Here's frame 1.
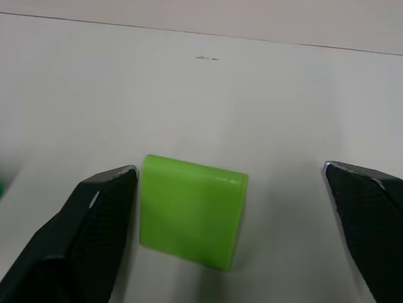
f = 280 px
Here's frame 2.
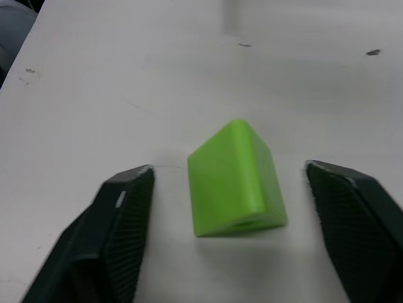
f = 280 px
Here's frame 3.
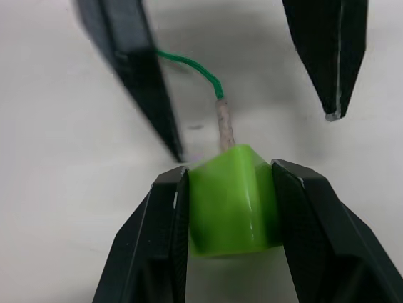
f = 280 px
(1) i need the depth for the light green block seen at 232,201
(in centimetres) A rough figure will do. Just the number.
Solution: 8
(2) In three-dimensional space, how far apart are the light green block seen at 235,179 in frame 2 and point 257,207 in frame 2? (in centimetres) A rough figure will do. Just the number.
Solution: 1
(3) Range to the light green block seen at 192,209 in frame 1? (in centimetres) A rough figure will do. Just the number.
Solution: 8
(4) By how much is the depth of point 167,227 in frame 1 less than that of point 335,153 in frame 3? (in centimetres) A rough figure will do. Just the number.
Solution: 3
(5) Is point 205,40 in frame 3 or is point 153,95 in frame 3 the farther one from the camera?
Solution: point 205,40 in frame 3
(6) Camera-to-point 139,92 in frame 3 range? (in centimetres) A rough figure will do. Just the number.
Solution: 7
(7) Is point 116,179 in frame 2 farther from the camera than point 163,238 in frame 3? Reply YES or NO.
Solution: YES.
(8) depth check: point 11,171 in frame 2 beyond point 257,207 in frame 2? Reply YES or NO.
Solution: YES.
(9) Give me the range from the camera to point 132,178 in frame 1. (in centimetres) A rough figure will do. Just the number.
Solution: 9
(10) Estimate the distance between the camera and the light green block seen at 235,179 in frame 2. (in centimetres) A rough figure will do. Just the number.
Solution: 7
